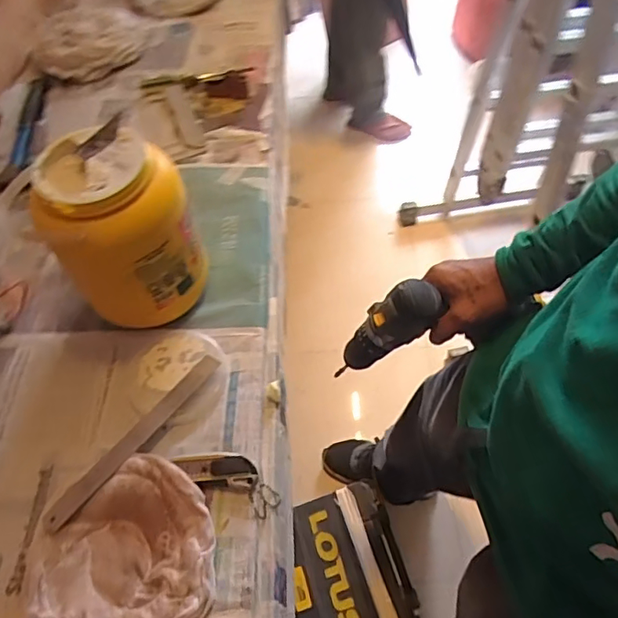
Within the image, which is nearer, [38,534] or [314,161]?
[38,534]

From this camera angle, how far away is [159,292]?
600 mm

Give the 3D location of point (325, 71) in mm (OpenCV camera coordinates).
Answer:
(63, -891, 1942)

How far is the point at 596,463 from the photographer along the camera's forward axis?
301 millimetres

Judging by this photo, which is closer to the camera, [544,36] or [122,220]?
[122,220]

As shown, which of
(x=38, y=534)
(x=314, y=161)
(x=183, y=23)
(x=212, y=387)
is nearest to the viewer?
(x=38, y=534)

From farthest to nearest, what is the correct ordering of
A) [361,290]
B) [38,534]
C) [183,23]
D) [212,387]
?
[361,290] → [183,23] → [212,387] → [38,534]

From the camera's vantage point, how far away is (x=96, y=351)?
646mm

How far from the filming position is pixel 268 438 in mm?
600

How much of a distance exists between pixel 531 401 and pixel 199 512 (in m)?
0.332

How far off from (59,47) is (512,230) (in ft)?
4.150

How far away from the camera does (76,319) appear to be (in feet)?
2.183

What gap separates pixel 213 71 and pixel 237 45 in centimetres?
9.4

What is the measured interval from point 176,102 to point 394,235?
92.0 centimetres

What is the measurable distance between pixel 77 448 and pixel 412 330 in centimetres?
39.8

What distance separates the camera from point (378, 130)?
5.925 ft

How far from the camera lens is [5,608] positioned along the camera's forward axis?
1.630 feet

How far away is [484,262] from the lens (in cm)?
57.2

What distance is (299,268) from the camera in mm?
1592

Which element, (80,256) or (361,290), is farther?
(361,290)

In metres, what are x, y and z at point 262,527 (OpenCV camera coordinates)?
(-0.049, 0.231, 0.548)

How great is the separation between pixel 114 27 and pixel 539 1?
754 mm

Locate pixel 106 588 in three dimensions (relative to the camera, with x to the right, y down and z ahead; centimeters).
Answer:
(-19.1, 26.4, 48.8)
